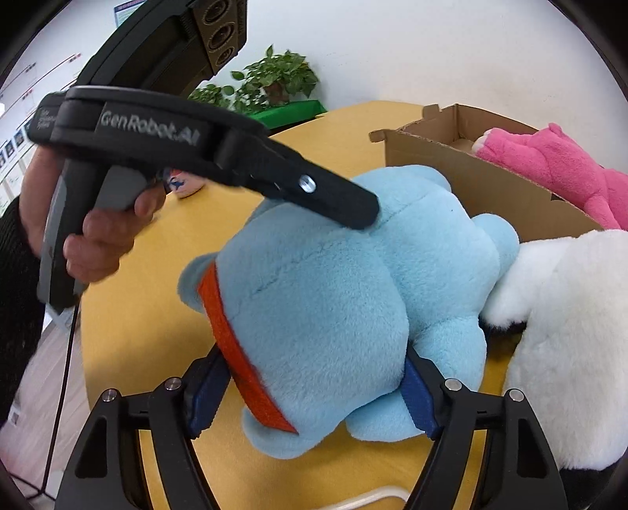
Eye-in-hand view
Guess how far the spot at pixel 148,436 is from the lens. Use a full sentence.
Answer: Seen from the camera, the spot at pixel 148,436 lies at a depth of 12.4 centimeters.
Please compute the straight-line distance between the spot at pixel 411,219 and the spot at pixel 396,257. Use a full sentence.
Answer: Between the spot at pixel 411,219 and the spot at pixel 396,257, the distance is 2.0 centimeters.
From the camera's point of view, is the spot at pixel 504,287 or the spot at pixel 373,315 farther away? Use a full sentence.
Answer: Of the two, the spot at pixel 373,315 and the spot at pixel 504,287, the farther is the spot at pixel 504,287.
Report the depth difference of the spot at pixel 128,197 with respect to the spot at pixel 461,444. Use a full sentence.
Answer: From the viewpoint, the spot at pixel 128,197 is farther than the spot at pixel 461,444 by approximately 4.6 centimeters.
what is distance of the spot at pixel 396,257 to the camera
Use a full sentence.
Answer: The distance between the lens and the spot at pixel 396,257 is 9.8 centimeters.
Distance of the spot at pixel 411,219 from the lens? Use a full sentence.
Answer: The spot at pixel 411,219 has a depth from the camera of 10.1 centimeters.
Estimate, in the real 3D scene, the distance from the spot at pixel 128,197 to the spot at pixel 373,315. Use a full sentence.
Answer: A straight line from the spot at pixel 128,197 to the spot at pixel 373,315 would be 12.2 centimeters long.
